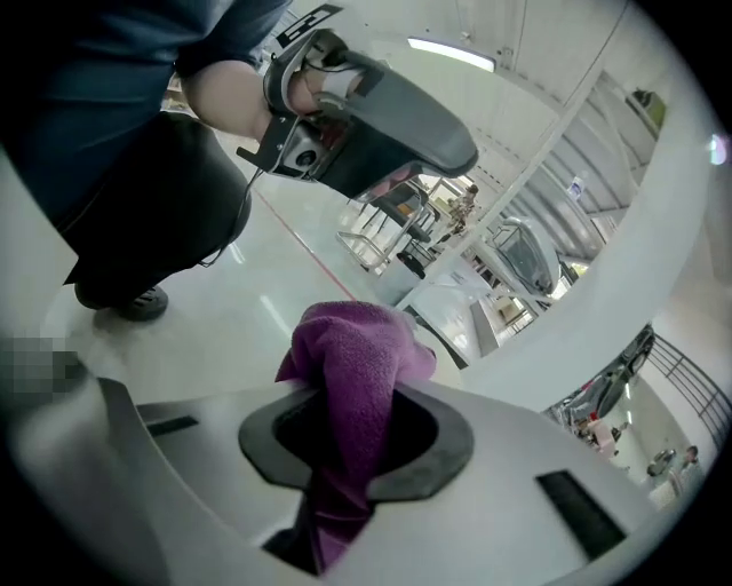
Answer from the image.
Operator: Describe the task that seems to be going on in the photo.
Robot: Someone seems to be handling a purple cloth with hand-held grippers.
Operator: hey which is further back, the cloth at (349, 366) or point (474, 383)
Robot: point (474, 383)
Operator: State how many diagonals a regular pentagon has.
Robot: A regular pentagon has five diagonals.
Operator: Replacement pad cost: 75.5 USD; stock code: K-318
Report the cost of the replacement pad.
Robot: 75.5 USD
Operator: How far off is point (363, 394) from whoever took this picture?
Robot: 7.4 cm
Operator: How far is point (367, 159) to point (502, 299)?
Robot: 373.1 cm
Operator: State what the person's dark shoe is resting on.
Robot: The dark shoe is resting on the pale, shiny floor.
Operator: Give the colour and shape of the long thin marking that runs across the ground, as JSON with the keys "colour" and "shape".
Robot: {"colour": "red", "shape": "straight line"}
